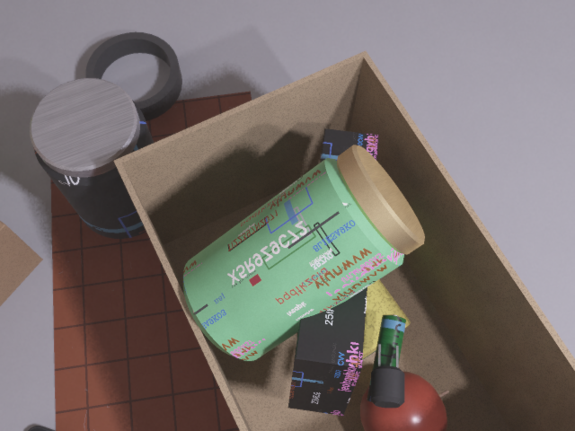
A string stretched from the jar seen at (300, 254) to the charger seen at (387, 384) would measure 13.8 cm.
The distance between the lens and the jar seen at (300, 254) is 37.6 cm.
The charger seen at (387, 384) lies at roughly 45.4 cm from the camera.
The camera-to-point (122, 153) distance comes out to 48.6 cm.
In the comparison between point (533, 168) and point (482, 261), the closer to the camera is point (482, 261).
